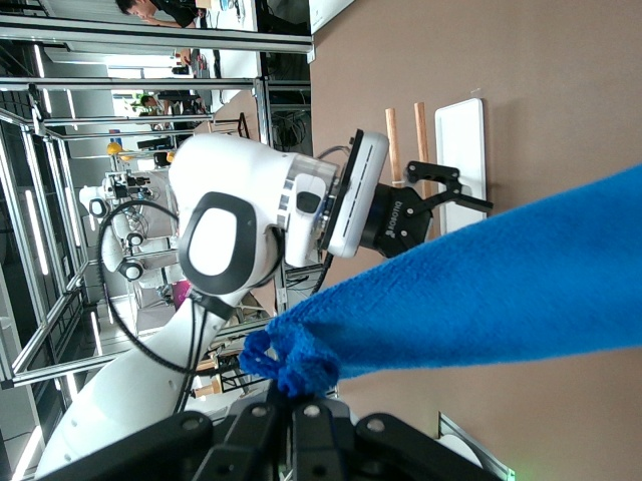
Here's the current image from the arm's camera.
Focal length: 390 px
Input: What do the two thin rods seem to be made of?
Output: Light-colored wood
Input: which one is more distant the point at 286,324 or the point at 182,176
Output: The point at 182,176.
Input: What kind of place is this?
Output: It looks like a robotics lab or workshop with robot arms and metal frames.
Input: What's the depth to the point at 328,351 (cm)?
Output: 14.5 cm.
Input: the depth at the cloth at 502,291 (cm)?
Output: 16.7 cm.
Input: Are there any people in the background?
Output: Yes, at the top left
